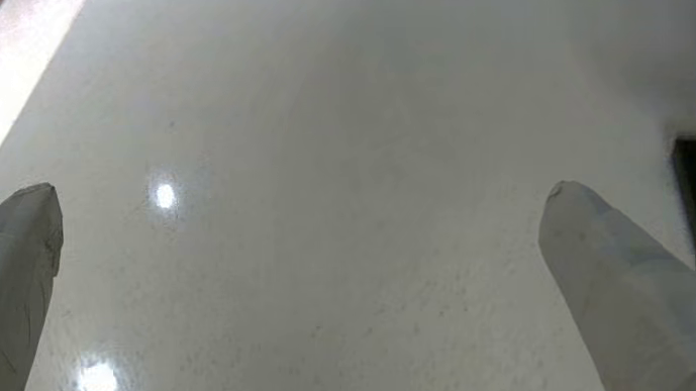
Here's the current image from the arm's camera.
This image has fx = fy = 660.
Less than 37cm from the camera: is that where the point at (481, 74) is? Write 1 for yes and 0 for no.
0
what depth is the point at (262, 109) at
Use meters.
The depth is 0.532m.
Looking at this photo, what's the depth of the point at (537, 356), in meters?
Maybe 0.405m.
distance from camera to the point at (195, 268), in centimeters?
About 43.8cm from the camera.
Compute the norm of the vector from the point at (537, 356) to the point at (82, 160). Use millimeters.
~358mm
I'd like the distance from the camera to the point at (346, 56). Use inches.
It's 22.4in away.
